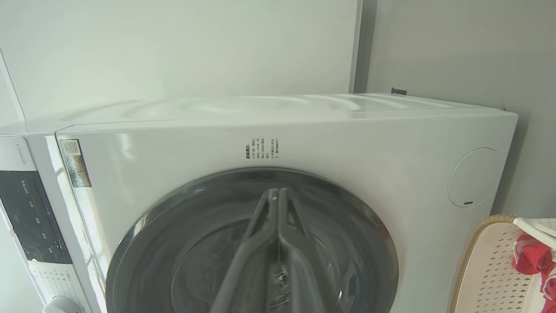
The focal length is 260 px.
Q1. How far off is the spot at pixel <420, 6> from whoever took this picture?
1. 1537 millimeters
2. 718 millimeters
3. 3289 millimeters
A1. 2

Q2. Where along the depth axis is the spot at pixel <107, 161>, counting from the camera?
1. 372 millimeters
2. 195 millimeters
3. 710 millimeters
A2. 1

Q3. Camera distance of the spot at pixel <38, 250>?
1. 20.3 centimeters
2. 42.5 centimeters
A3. 2

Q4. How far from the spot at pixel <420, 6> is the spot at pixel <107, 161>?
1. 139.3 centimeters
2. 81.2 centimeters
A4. 2

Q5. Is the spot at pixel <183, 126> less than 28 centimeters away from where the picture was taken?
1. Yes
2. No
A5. 2

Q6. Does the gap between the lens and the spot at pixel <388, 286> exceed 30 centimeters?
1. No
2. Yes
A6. 2

